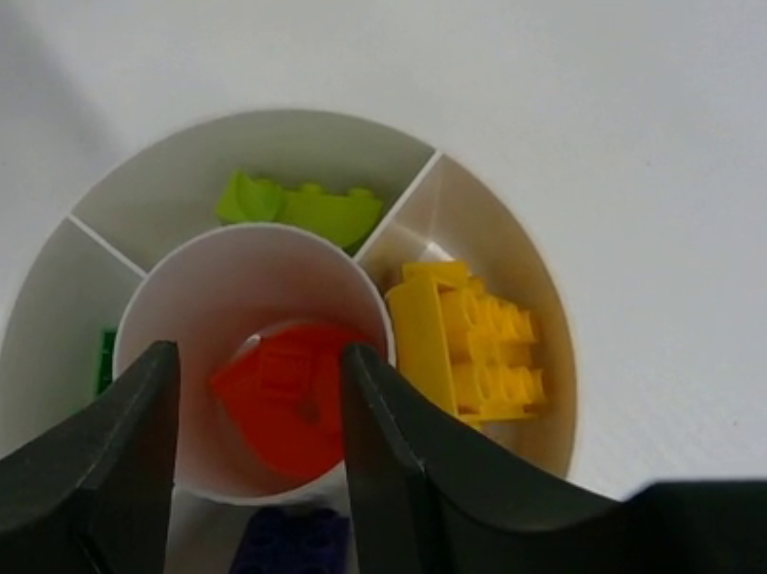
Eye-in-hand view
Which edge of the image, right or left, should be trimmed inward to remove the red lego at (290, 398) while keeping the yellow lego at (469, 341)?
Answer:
Left
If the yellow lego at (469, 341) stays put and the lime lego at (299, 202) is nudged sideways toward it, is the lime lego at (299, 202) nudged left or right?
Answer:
Right
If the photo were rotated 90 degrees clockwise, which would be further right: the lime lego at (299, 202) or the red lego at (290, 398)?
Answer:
The lime lego
